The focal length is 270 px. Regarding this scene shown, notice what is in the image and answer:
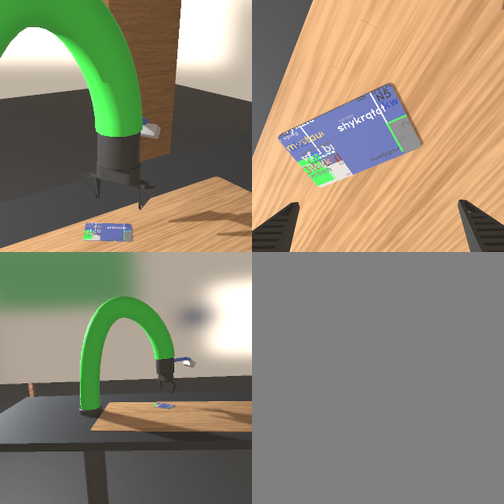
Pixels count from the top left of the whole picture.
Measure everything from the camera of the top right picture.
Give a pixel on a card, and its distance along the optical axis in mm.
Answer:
[352, 137], 184 mm

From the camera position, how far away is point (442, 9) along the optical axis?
144 millimetres

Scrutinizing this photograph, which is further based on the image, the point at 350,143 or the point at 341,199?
the point at 341,199

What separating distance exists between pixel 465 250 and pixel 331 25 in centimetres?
23.2

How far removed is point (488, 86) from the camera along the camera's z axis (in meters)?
0.168

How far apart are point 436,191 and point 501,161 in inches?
2.12

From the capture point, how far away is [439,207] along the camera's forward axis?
0.224 meters

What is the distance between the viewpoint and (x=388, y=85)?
16.5 cm

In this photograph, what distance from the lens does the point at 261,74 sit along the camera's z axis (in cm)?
16.1

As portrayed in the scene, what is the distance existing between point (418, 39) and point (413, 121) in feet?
0.175

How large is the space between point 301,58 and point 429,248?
206 mm

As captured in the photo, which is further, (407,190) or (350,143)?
(407,190)

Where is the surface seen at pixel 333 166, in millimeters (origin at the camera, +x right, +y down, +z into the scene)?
(-33, 30, 196)

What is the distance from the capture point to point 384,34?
0.149 m

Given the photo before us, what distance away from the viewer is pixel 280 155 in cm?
19.1

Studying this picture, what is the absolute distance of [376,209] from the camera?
223 millimetres

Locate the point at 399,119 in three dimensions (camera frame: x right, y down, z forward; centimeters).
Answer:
(1.4, -0.4, 17.7)
